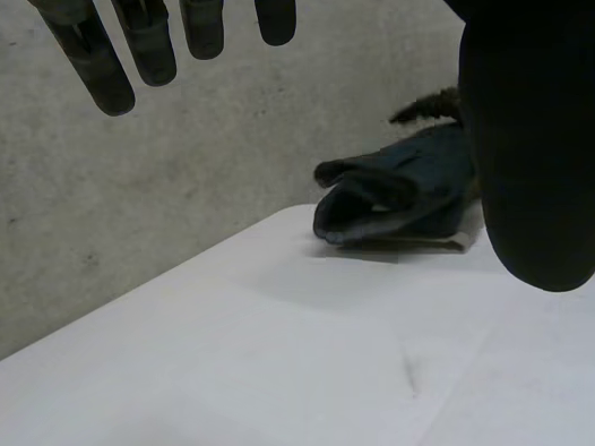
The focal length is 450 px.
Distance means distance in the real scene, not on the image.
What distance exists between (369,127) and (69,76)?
0.775 metres

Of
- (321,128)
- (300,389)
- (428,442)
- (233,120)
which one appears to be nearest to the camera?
(428,442)

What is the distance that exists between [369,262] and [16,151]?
19.56 inches

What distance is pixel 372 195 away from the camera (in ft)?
1.821

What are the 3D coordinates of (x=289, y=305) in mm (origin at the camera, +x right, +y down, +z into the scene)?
(-10, 95, 519)

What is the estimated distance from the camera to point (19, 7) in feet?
1.924

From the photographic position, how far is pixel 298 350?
1.396ft

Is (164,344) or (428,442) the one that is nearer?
(428,442)

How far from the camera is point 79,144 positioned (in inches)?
25.61

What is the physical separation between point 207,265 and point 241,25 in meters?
0.485

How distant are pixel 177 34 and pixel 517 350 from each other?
0.704m

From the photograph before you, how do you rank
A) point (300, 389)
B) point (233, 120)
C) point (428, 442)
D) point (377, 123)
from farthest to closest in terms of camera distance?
point (377, 123) → point (233, 120) → point (300, 389) → point (428, 442)

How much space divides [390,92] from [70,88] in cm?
89.2

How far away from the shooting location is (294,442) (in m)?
0.317

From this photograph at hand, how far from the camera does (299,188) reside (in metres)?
1.004

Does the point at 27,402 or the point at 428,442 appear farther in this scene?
the point at 27,402

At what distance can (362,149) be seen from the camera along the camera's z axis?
46.38 inches

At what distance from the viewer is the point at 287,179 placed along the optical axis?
0.976 metres

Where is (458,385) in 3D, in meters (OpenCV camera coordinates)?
(0.120, 0.121, 0.333)

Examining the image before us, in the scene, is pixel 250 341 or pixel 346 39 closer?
pixel 250 341

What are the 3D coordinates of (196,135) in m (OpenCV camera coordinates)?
(-0.184, -0.159, 0.800)

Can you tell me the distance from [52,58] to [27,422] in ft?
1.573

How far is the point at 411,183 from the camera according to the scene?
515 mm
